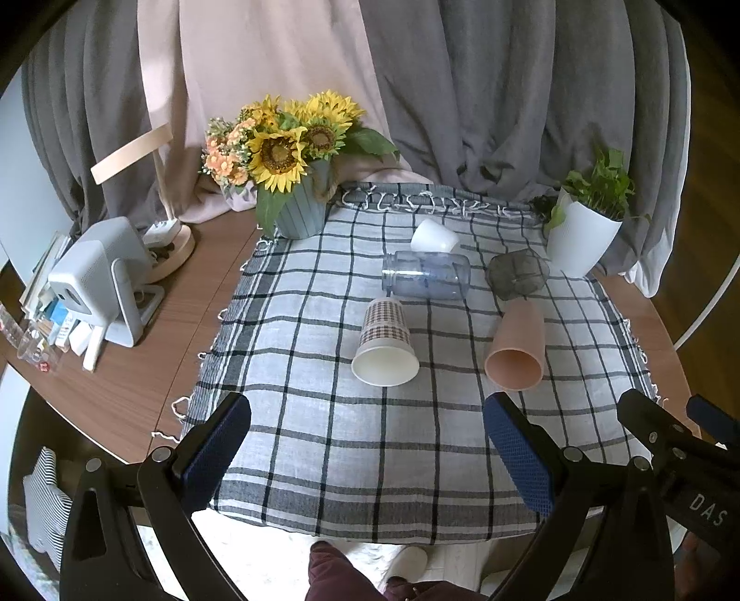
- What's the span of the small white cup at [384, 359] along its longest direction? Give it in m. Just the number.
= 0.097
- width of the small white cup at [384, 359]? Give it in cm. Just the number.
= 6.2
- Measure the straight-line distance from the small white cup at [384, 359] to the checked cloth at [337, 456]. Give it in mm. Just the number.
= 117
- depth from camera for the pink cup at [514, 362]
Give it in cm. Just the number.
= 32.3
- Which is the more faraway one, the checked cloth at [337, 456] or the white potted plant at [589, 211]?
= white potted plant
